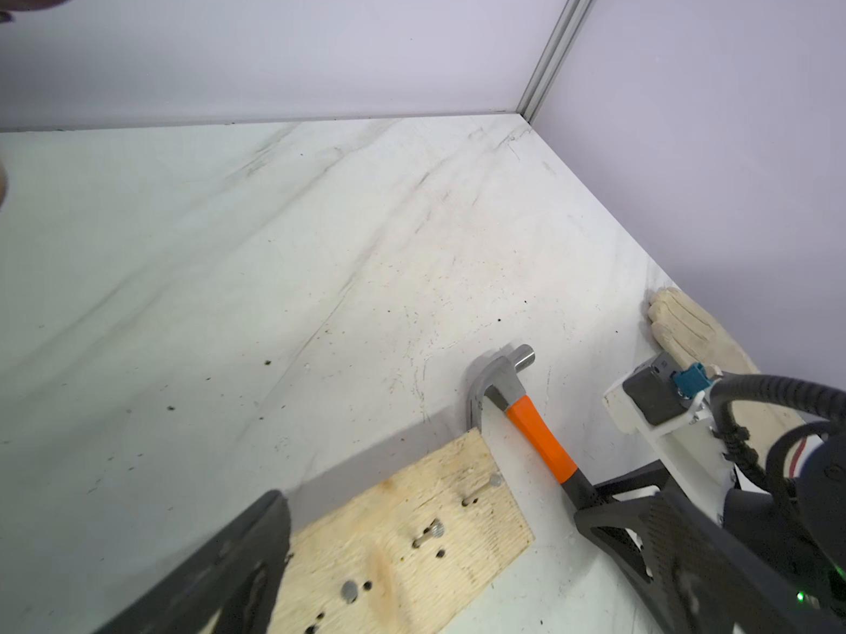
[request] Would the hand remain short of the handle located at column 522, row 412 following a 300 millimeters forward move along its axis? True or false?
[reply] false
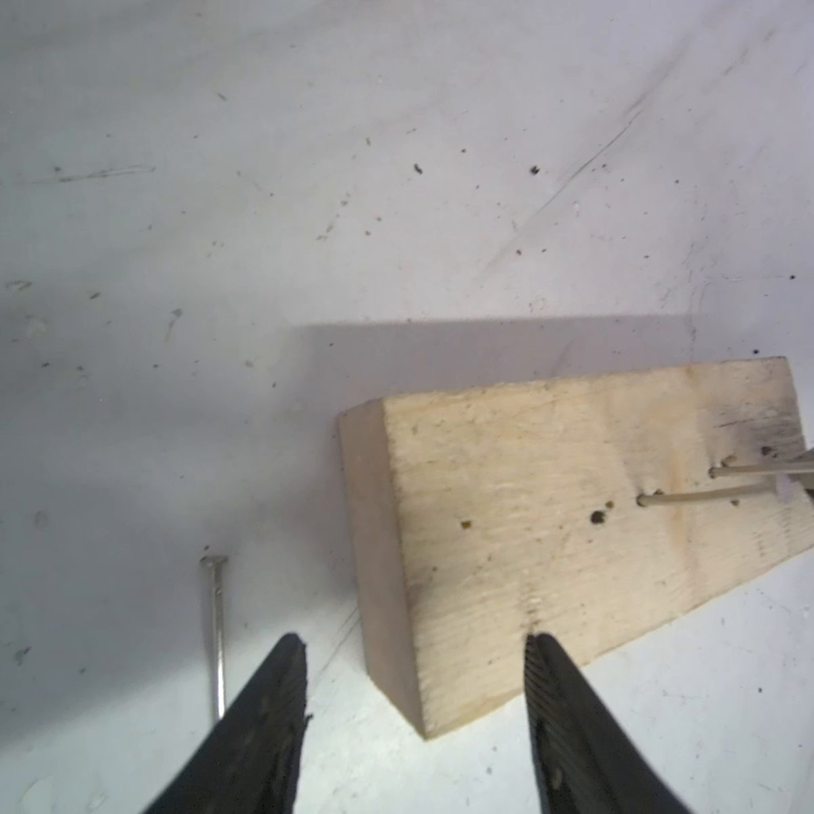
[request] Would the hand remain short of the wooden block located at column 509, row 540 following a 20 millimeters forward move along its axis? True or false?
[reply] true
